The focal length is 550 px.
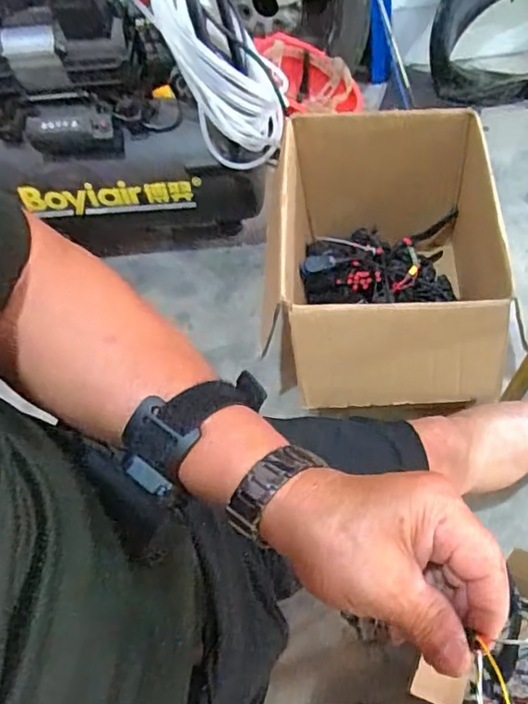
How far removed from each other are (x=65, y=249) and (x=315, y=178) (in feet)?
2.429

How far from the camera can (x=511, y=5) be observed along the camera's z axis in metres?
1.291

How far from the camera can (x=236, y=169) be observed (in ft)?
3.328

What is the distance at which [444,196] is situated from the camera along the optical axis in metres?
0.974

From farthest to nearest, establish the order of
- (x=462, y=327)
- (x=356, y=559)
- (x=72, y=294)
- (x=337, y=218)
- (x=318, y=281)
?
(x=337, y=218), (x=318, y=281), (x=462, y=327), (x=72, y=294), (x=356, y=559)

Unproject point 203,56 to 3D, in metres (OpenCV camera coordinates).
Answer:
(-0.065, -0.408, 0.876)

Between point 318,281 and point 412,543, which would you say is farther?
point 318,281

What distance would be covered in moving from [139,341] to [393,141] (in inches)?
29.91

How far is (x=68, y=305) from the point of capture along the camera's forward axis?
1.077 feet

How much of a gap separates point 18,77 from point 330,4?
2.214ft

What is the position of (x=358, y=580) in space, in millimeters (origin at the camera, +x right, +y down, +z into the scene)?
(44, 104, 234)

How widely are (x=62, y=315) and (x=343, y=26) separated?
121.4cm

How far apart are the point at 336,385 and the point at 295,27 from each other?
0.940m

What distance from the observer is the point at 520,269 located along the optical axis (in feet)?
3.415

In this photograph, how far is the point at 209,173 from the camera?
1.044m

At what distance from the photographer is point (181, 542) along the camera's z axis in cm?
33.2

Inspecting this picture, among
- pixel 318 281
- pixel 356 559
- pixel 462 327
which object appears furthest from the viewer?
pixel 318 281

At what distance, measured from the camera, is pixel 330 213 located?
106.2 cm

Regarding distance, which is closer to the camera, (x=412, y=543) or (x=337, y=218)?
(x=412, y=543)

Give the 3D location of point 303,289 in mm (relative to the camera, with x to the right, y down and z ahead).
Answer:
(79, -97, 943)

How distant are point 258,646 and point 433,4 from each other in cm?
143.7

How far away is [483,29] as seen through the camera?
1.375m

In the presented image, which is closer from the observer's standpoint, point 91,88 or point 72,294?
point 72,294
